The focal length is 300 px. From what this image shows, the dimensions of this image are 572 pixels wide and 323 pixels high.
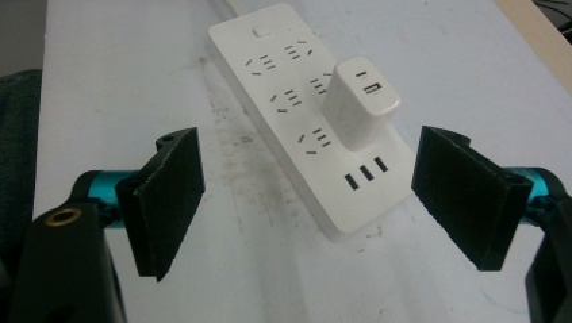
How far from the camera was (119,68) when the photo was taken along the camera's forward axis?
0.891 ft

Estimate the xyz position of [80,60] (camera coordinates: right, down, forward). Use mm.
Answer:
(-192, -95, 272)

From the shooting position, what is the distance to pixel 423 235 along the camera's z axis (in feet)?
0.747

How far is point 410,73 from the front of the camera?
0.301 metres

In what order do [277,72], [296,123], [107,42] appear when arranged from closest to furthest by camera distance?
[296,123] → [277,72] → [107,42]

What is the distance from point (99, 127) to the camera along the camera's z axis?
24.4 centimetres

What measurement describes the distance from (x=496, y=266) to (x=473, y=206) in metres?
0.017

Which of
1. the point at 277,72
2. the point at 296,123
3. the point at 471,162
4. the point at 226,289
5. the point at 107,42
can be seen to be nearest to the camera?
the point at 471,162

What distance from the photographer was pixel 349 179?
211 millimetres

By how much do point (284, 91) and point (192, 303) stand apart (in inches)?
6.68

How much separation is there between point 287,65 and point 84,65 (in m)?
0.189

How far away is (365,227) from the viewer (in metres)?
0.226

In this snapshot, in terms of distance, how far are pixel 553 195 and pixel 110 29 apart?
1.167 ft

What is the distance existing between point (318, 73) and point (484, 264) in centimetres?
20.1

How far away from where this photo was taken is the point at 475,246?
0.270 ft

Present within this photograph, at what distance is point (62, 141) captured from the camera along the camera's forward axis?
0.773 ft

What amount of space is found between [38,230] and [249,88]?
192 millimetres

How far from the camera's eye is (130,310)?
18.9 centimetres

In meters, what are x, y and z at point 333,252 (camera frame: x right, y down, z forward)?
(0.035, 0.067, 0.217)

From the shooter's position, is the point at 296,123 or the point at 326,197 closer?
the point at 326,197

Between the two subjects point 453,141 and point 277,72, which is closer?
point 453,141

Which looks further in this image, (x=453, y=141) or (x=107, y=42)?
(x=107, y=42)

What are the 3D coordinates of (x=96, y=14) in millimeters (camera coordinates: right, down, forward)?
(-194, -151, 298)
